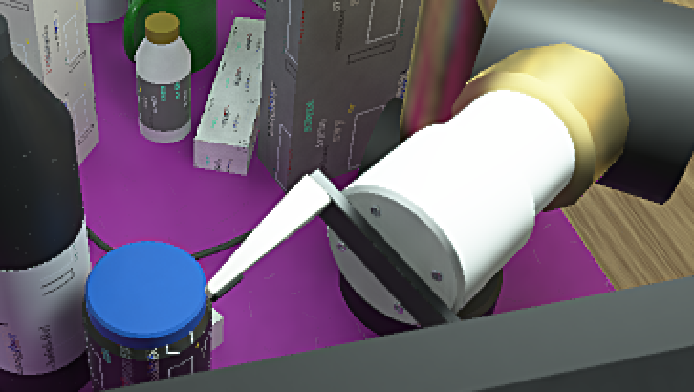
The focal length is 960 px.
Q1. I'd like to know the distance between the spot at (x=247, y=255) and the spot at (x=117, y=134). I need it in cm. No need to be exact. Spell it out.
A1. fifty-six centimetres

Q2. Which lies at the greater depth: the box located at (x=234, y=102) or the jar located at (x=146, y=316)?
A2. the box

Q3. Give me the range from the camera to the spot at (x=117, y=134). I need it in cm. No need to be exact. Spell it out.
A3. eighty-nine centimetres

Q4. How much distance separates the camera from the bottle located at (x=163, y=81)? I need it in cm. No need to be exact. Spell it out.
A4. eighty-four centimetres

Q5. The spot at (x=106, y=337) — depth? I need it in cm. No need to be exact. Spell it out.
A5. fifty-seven centimetres

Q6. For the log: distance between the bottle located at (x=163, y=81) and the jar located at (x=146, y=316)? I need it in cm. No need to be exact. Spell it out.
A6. thirty-two centimetres

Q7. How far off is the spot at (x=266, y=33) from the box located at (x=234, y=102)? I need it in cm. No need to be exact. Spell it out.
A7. twelve centimetres

